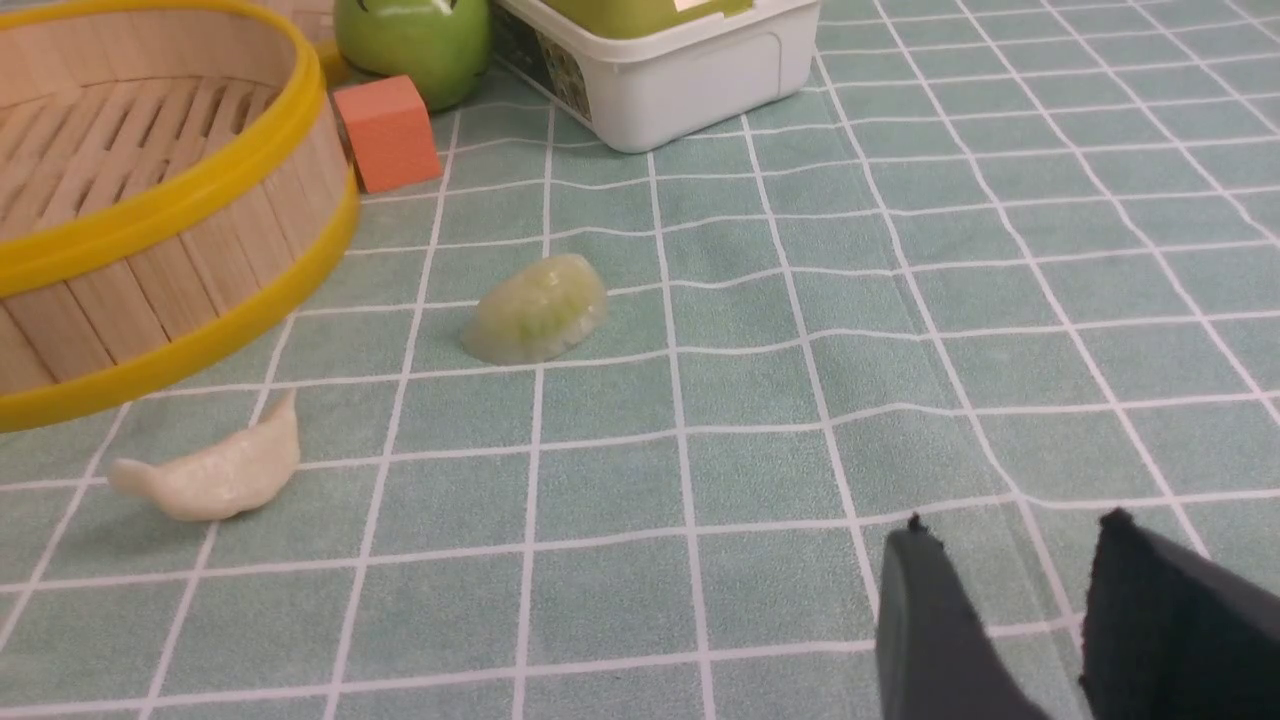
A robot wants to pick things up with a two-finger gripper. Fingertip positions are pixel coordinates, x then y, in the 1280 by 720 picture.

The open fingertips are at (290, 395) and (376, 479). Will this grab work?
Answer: No

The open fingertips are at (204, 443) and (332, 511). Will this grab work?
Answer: Yes

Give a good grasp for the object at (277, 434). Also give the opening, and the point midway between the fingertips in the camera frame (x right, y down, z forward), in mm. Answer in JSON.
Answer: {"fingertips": [[113, 579], [340, 382]], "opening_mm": 89, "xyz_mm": [-129, 29, 280]}

